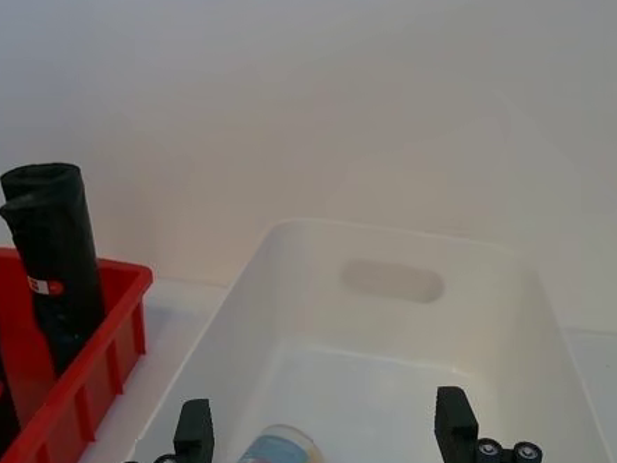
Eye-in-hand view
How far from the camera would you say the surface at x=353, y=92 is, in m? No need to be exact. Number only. 0.45
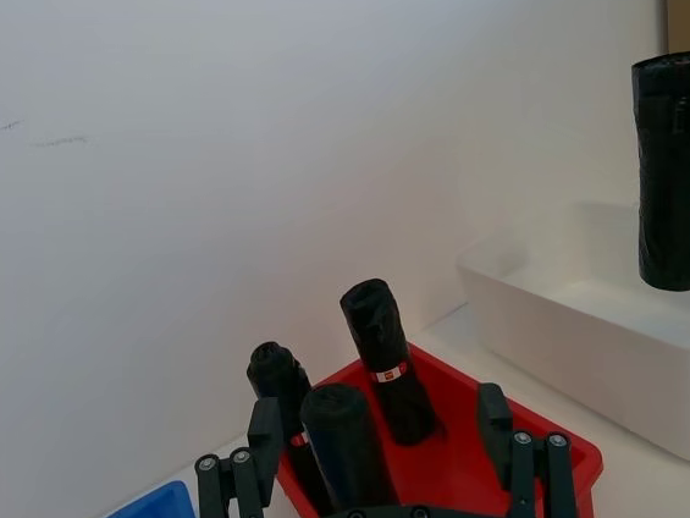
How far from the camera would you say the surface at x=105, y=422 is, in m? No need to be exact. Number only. 0.48
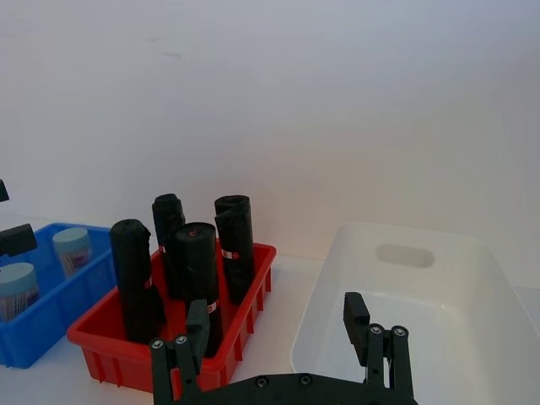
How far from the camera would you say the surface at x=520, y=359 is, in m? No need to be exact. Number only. 0.30
